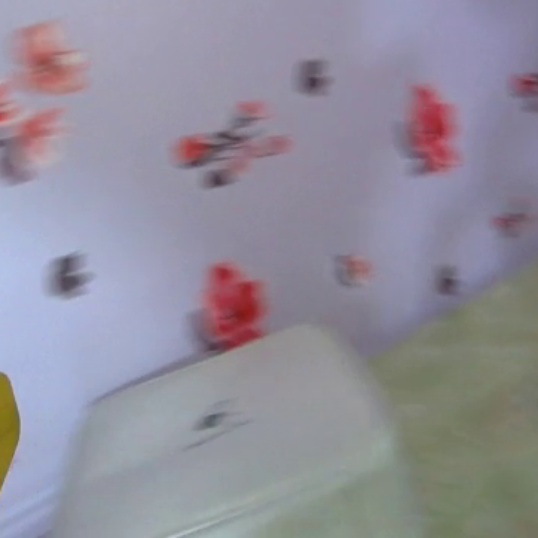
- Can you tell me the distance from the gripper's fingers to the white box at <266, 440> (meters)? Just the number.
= 0.377
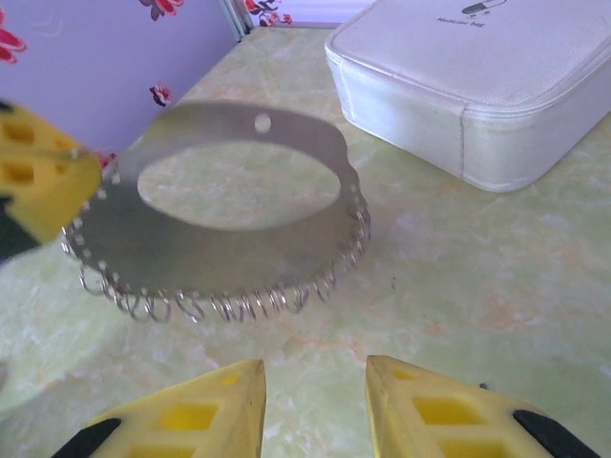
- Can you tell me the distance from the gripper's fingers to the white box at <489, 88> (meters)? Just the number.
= 0.285
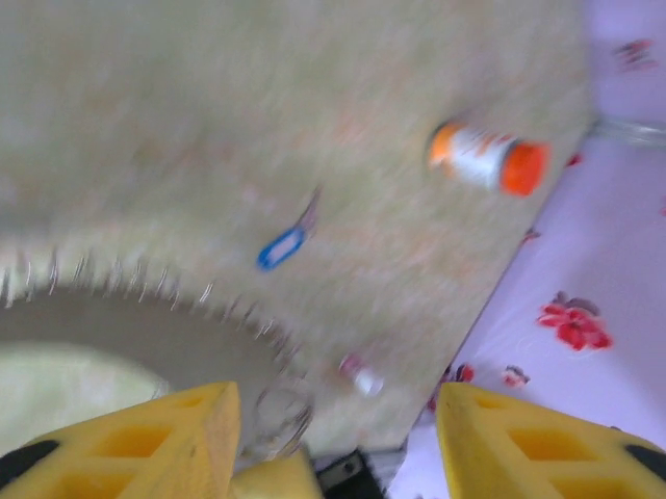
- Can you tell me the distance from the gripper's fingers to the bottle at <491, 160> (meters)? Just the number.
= 0.353
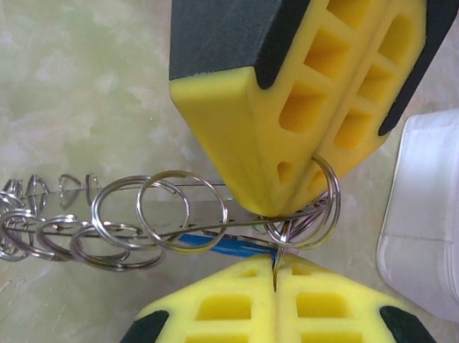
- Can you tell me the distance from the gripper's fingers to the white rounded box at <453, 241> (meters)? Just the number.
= 0.346
